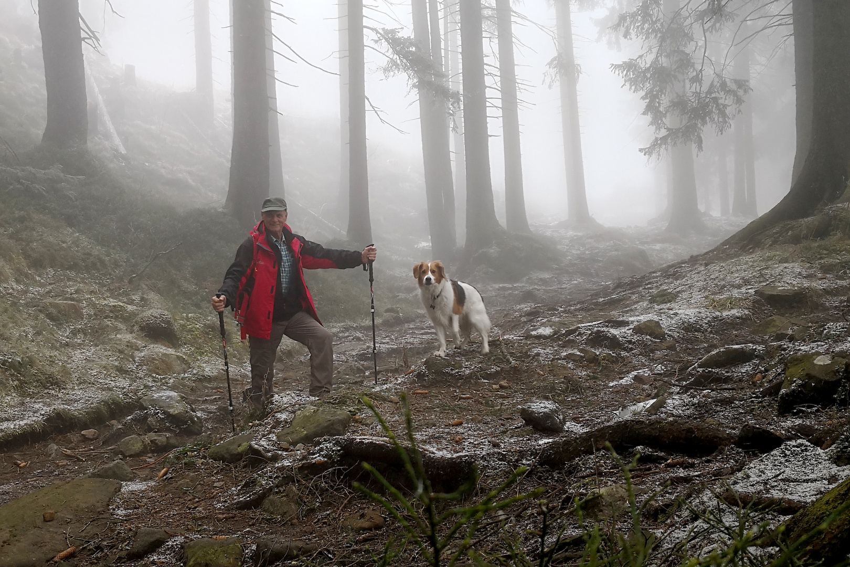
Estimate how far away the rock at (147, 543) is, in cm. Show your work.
Edge pixels: (126, 557), (165, 530)
Physical span ≈ 26.4 cm
Apparent span = √((165 − 126)² + (557 − 530)²) = 47 px
Focal length ≈ 540 px
Depth = focal length × physical span ÷ apparent span = 540 × 26.4 ÷ 47 = 303.3 cm
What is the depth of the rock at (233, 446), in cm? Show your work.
Edge pixels: (208, 456), (253, 435)
Physical span ≈ 40.2 cm
Apparent span = √((253 − 208)² + (456 − 435)²) = 50 px
Depth = focal length × physical span ÷ apparent span = 540 × 40.2 ÷ 50 = 434.2 cm
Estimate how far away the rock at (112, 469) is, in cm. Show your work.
Edge pixels: (85, 475), (132, 479)
Physical span ≈ 37.4 cm
Apparent span = √((132 − 85)² + (479 − 475)²) = 47 px
Depth = focal length × physical span ÷ apparent span = 540 × 37.4 ÷ 47 = 429.7 cm
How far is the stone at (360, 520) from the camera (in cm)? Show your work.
Edge pixels: (341, 523), (383, 517)
Physical span ≈ 24.3 cm
Apparent span = √((383 − 341)² + (523 − 517)²) = 42 px
Depth = focal length × physical span ÷ apparent span = 540 × 24.3 ÷ 42 = 312.4 cm
